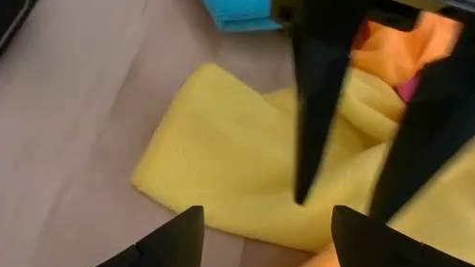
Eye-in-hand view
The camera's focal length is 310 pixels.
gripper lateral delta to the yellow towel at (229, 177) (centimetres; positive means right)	-1.9
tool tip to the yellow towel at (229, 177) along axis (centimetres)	6.0
